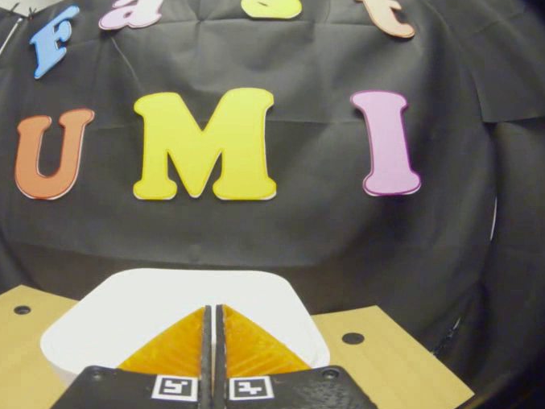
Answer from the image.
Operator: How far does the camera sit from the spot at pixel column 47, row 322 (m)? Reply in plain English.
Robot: The spot at pixel column 47, row 322 has a depth from the camera of 0.400 meters.
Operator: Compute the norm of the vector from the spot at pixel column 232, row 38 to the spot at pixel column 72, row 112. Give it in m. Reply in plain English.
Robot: Going straight from the spot at pixel column 232, row 38 to the spot at pixel column 72, row 112 covers 0.519 meters.
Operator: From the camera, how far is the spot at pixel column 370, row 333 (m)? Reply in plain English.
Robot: Relative to the camera, the spot at pixel column 370, row 333 sits at a depth of 0.538 meters.
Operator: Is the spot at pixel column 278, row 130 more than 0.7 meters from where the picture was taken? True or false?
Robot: false
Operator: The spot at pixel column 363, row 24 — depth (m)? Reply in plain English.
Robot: The spot at pixel column 363, row 24 lies at roughly 0.566 meters from the camera.
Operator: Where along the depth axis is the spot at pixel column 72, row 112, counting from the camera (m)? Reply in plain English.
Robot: The camera is separated from the spot at pixel column 72, row 112 by 0.518 meters.
